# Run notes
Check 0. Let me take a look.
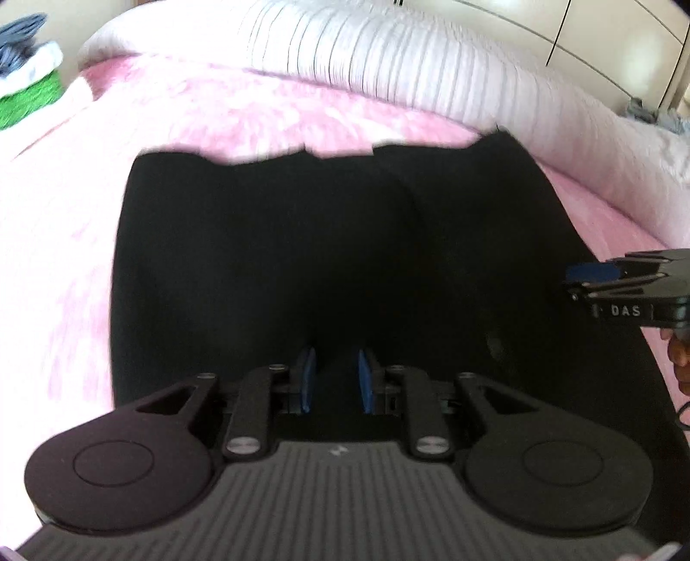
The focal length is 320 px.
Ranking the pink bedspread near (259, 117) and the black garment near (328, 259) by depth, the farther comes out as the pink bedspread.
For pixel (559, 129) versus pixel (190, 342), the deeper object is pixel (559, 129).
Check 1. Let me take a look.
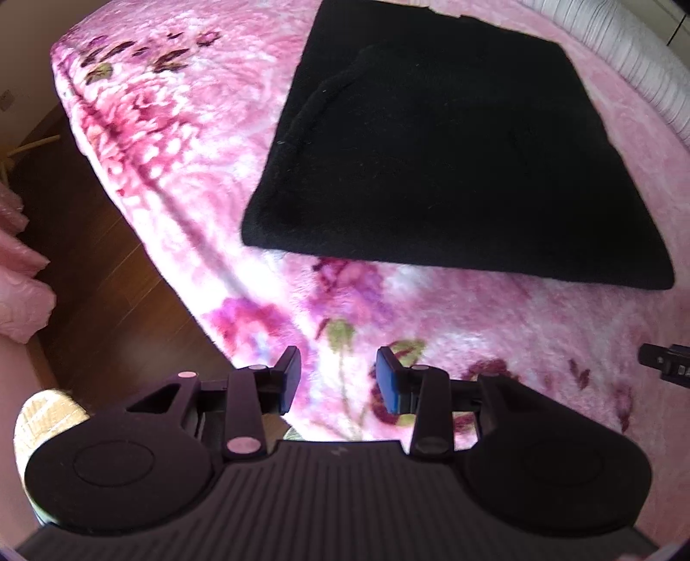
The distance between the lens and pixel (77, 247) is 30 inches.
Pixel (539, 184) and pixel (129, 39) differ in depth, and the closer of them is pixel (539, 184).
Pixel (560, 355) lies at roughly 8 inches from the camera.
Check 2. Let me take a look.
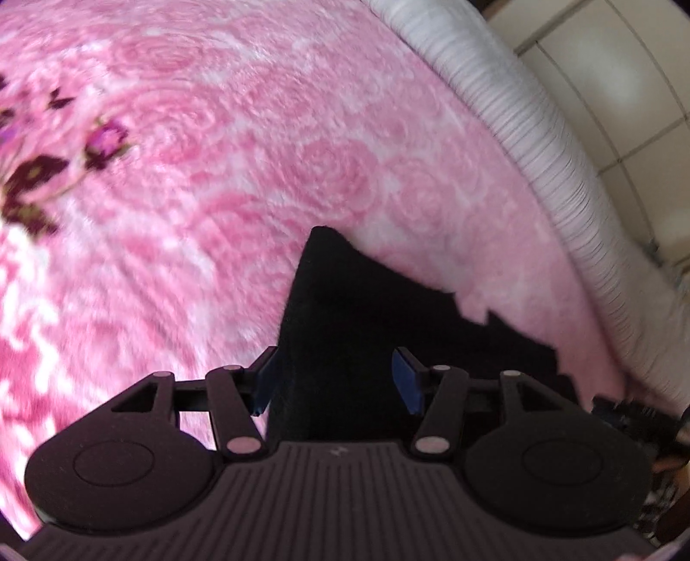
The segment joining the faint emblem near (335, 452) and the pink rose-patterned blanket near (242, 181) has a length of 8 inches.
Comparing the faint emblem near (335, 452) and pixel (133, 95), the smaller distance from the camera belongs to the faint emblem near (335, 452).
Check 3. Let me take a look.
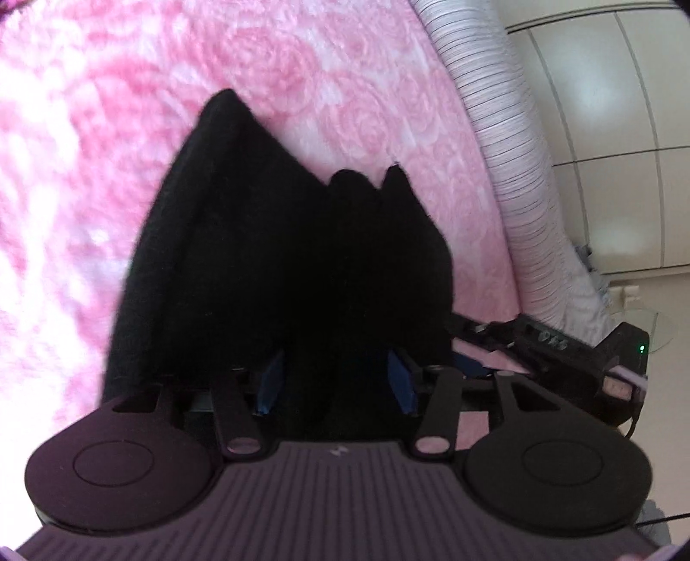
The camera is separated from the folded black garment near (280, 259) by 7 inches.
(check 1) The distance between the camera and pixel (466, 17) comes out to 15 inches.
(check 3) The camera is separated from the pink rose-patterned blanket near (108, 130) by 5 inches.
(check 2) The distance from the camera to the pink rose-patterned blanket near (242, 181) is 9 inches.
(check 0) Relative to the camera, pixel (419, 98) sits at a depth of 14 inches.
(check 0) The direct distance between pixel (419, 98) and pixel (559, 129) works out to 8 inches.
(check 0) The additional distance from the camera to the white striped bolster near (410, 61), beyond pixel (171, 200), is 6 inches.
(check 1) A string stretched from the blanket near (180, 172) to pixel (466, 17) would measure 19 inches.
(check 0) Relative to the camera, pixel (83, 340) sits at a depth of 6 inches.
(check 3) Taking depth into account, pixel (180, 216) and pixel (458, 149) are 18 inches apart.
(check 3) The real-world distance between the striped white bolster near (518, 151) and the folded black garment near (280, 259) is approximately 22 inches.
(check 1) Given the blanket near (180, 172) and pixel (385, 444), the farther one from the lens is the blanket near (180, 172).
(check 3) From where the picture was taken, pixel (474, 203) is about 20 inches away.
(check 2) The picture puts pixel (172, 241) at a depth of 7 inches.
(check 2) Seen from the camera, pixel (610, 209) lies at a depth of 28 inches.
